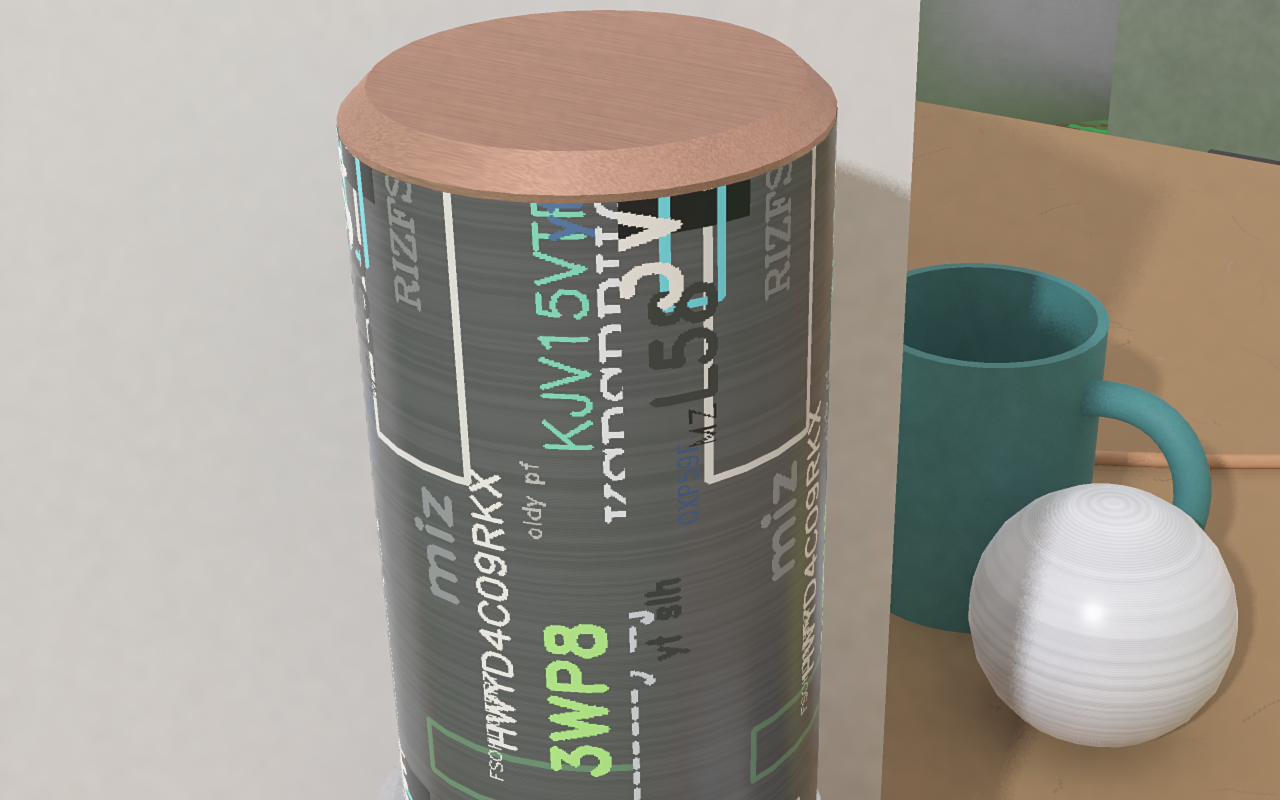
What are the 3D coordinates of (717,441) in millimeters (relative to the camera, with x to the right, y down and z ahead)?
(10, 5, 241)

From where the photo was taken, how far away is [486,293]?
9.03 inches

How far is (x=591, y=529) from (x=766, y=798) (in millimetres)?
59

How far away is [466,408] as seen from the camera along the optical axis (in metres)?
0.239

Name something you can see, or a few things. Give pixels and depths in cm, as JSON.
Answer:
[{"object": "can", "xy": [597, 402], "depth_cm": 23.4}, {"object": "ball", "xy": [1103, 615], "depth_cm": 45.0}]

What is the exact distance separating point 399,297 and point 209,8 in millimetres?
81

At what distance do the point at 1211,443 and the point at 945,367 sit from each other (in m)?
0.170

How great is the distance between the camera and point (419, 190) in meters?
0.228

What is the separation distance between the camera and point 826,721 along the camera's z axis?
0.435m

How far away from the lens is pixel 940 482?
0.514 meters

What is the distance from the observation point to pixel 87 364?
30.6 cm

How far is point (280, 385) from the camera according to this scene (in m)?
0.326

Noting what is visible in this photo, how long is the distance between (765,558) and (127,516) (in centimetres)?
12.3

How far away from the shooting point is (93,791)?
340 millimetres

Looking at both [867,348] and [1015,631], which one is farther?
[1015,631]

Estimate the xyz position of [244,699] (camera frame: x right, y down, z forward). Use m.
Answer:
(-0.073, 0.055, 0.349)

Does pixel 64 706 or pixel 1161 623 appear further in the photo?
pixel 1161 623

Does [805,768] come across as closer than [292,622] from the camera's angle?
Yes
